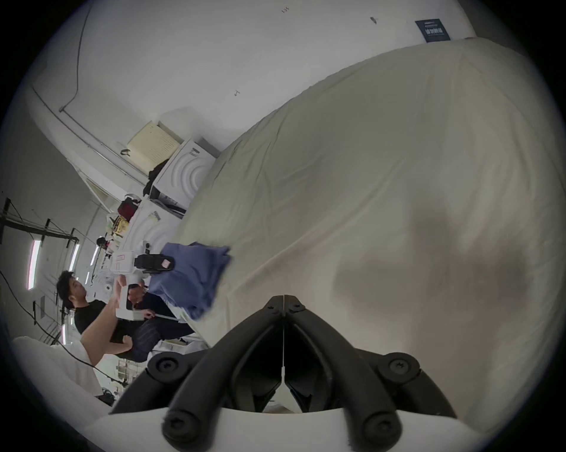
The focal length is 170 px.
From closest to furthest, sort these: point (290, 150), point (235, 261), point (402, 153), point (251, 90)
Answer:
1. point (402, 153)
2. point (235, 261)
3. point (290, 150)
4. point (251, 90)

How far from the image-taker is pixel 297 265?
205 mm

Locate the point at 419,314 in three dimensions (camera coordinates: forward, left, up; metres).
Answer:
(0.094, -0.110, -0.071)

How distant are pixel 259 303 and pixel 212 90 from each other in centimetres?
137.8

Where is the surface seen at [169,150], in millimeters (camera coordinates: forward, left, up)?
(1275, 1092, 725)

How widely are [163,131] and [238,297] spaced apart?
1.81 metres

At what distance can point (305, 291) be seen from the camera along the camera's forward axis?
0.18 metres

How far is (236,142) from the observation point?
1038 millimetres

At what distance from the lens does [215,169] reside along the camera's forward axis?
996 millimetres

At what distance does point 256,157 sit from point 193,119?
3.935 feet

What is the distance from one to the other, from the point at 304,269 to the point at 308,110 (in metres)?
0.49

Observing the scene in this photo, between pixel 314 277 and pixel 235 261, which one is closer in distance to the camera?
pixel 314 277

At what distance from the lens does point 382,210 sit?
0.16m

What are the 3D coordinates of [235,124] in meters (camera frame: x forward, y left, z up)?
(1.161, 0.385, 0.821)

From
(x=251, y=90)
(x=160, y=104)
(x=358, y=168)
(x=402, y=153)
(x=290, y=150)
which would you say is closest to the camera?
(x=402, y=153)

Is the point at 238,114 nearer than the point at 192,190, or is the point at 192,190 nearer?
the point at 238,114

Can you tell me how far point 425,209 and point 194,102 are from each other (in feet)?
5.17

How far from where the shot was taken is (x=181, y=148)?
1.17 m

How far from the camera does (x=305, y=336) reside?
2.48 inches

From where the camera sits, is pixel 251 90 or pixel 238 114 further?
pixel 238 114

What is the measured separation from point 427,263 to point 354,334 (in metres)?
0.09

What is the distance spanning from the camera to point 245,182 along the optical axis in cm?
46.6

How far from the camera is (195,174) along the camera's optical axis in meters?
1.25
